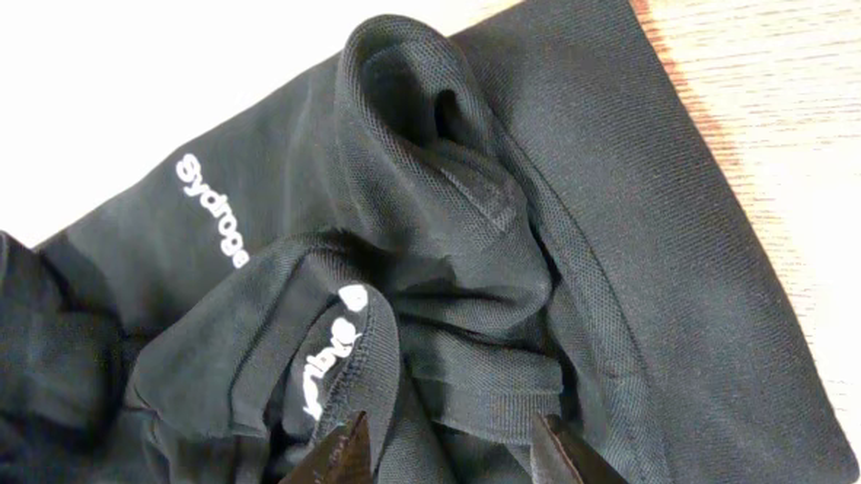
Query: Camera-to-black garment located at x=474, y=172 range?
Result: The z-distance from the camera to the black garment is 12.9 centimeters.
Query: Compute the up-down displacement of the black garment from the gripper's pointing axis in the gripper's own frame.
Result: In the eye-in-hand camera, the up/down gap between the gripper's aim and the black garment is 3.9 centimeters up.
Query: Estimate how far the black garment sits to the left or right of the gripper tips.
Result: The left/right displacement of the black garment relative to the tool tip is 0.3 centimeters right.
